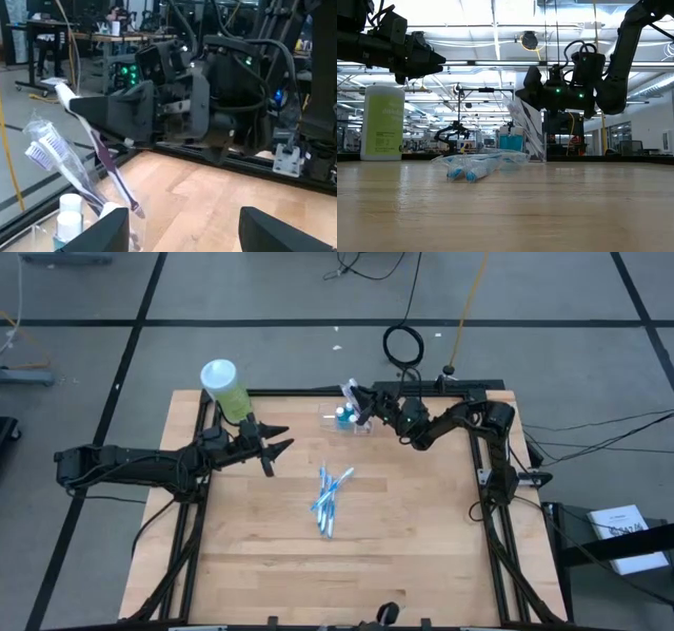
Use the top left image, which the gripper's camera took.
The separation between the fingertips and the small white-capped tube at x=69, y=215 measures 22.2 centimeters.
